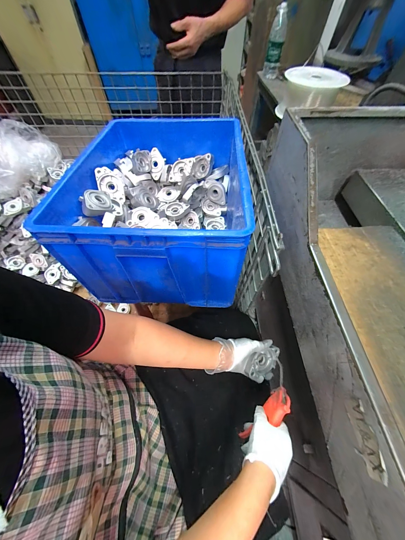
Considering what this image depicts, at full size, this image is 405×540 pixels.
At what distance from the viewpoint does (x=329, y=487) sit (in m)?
0.488

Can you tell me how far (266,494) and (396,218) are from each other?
577 mm

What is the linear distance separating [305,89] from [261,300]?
1123 mm

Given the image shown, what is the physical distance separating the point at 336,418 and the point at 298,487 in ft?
1.773

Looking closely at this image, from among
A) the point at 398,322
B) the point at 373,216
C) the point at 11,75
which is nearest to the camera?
the point at 398,322

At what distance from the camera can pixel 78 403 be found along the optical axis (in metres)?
0.219

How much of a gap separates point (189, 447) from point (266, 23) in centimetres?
289.8

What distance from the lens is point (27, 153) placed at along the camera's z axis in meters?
0.950

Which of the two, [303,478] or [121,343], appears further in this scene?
[303,478]

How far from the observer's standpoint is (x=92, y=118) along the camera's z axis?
3.242ft

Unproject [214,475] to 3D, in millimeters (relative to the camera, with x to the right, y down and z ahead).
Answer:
(24, 405, 395)

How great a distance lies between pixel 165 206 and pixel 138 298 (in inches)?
13.04

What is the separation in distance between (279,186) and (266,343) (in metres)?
0.389

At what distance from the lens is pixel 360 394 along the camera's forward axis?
250 millimetres

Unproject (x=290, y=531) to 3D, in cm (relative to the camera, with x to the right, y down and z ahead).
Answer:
(32.2, 96.1, 73.6)

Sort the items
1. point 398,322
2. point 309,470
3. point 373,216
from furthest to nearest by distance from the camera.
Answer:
point 309,470
point 373,216
point 398,322

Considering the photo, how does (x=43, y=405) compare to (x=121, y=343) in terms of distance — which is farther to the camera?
(x=121, y=343)

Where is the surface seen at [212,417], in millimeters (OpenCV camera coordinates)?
(23, 324, 442)

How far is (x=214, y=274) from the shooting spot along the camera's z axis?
0.451 meters

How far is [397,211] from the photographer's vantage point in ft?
1.523

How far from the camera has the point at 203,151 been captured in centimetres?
73.5

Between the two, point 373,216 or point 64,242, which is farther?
point 373,216

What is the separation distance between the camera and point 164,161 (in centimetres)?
70.4
